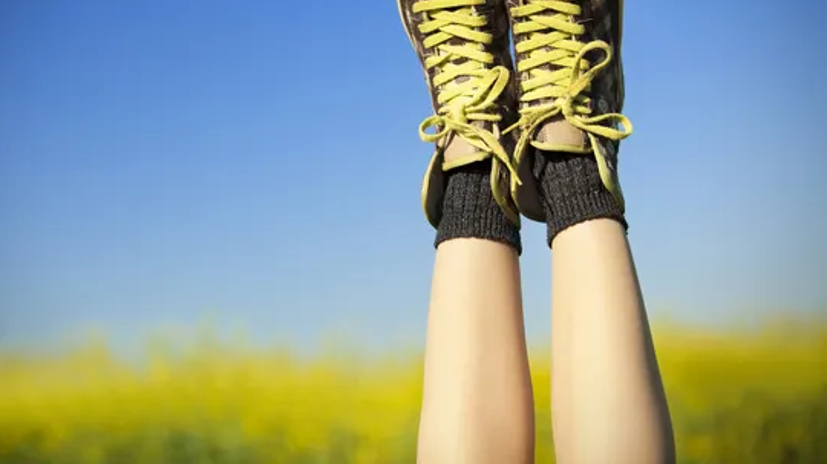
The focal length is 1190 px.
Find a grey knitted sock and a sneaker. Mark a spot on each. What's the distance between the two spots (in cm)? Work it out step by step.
Grey knitted sock: pixel (572, 190), depth ≈ 88.6 cm
Sneaker: pixel (565, 40), depth ≈ 97.3 cm
Offset across the image ≈ 12.1 cm
Depth offset = 97.3 − 88.6 = 8.7 cm
Total distance = √(offset across the image² + depth offset²) = √(12.1² + 8.7²) = 14.9 cm
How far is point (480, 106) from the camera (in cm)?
96.3
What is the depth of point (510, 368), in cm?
83.6
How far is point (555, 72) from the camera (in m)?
0.957
